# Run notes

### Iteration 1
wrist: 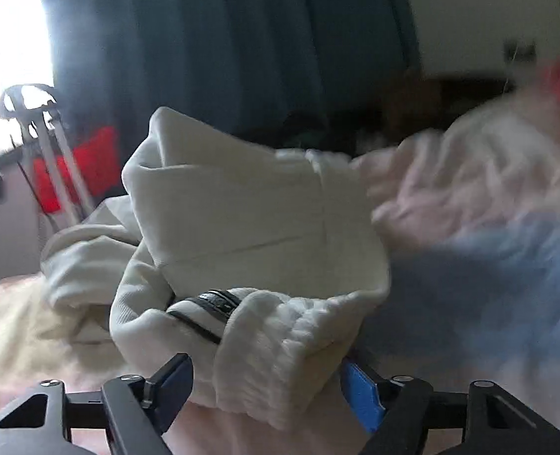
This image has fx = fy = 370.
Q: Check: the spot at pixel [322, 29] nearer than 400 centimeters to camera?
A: yes
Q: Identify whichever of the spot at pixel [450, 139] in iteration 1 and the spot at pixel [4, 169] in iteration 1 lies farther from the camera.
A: the spot at pixel [4, 169] in iteration 1
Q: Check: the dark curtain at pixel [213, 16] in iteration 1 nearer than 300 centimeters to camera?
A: yes

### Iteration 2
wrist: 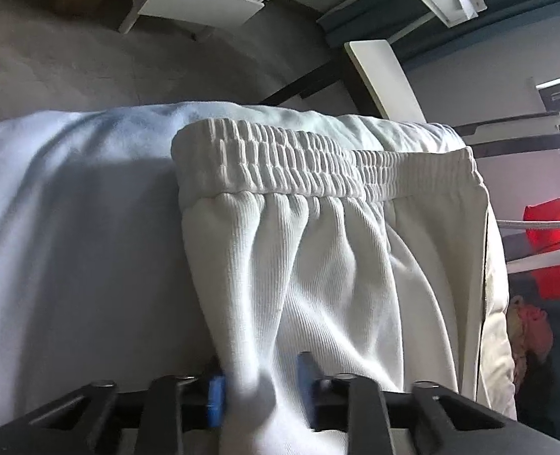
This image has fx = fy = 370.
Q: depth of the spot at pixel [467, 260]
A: 35 centimeters
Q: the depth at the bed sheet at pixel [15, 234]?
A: 12 centimeters
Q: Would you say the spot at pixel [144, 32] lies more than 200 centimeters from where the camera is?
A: no

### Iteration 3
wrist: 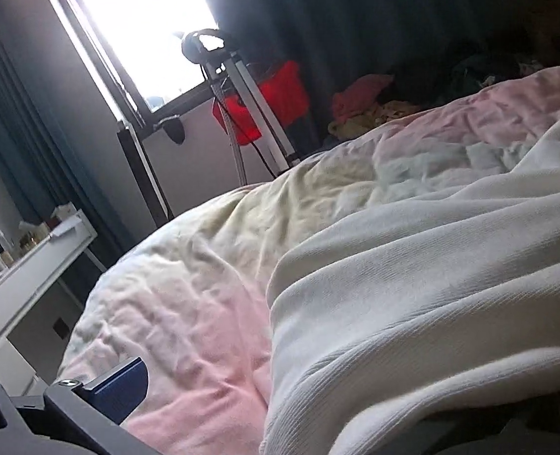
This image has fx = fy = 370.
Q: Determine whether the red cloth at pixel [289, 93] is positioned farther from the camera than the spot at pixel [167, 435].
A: yes
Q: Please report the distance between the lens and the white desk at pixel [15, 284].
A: 108 centimeters
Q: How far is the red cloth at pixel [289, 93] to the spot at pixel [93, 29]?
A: 127 centimeters

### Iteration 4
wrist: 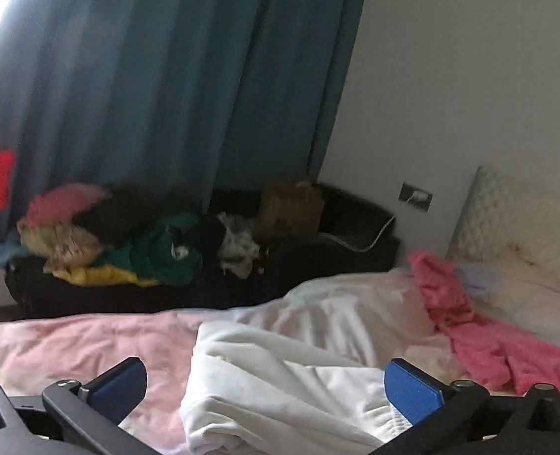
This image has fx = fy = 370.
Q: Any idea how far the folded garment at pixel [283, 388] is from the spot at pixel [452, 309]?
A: 66 centimeters
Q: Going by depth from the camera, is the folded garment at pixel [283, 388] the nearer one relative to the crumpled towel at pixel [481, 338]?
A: yes
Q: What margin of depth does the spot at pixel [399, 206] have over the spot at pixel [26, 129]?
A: 48 centimeters
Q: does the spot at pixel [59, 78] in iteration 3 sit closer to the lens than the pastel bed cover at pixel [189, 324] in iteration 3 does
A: no
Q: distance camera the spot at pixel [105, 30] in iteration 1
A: 135 centimeters
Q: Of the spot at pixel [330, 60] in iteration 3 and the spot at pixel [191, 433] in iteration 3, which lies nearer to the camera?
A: the spot at pixel [191, 433] in iteration 3
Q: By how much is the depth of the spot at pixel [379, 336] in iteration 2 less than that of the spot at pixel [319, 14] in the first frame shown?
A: 137 centimeters
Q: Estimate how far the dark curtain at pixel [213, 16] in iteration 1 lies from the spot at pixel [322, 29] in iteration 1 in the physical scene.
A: 52 centimeters
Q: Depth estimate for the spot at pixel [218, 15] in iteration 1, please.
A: 147 centimeters
